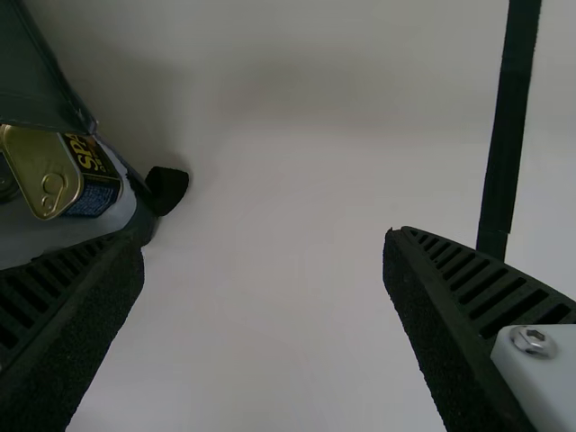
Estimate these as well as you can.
closer one? point [459, 204] / point [49, 265]
Answer: point [49, 265]
From where this photo was taken, how far away is point [541, 122]? No need to be exact.
Answer: around 9 inches
Checking: how far is point [301, 36] from my camera right now? No need to be exact.
Answer: around 11 inches
Please compute the straight-line distance between point [372, 412] and point [459, 204]. No need to be exact.
Answer: around 6 inches
Camera distance of point [270, 248]? No need to be exact.
Answer: around 11 inches
